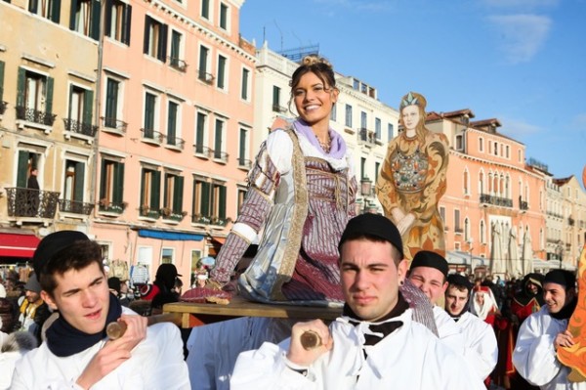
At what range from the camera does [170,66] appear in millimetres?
27875

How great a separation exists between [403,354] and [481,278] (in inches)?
720

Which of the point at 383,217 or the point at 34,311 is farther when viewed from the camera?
the point at 34,311

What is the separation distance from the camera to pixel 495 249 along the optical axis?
2662 cm

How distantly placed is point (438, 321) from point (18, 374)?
2.50m

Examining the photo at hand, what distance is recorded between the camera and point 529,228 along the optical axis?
2328 inches

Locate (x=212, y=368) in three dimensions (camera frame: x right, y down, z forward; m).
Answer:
(-0.55, 1.20, 4.86)

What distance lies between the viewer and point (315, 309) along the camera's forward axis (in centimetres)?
334

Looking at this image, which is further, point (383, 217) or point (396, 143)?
point (396, 143)

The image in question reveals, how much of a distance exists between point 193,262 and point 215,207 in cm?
285

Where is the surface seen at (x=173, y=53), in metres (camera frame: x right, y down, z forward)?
(-4.79, -5.67, 28.28)

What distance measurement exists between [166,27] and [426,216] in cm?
2129

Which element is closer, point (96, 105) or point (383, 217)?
point (383, 217)

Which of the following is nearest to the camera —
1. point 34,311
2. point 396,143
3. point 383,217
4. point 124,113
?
point 383,217

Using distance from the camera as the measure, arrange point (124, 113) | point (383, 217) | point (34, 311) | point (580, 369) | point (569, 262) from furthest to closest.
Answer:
point (569, 262), point (124, 113), point (34, 311), point (580, 369), point (383, 217)

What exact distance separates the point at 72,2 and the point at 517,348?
851 inches

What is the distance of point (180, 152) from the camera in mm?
28375

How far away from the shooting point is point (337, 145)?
13.9 feet

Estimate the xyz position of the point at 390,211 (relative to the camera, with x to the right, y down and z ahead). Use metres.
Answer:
(1.24, 0.21, 9.04)

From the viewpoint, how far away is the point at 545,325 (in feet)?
19.1

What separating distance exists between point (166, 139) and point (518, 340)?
75.0ft

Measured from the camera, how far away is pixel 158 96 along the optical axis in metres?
27.2

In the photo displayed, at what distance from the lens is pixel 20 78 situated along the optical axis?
21.6 metres
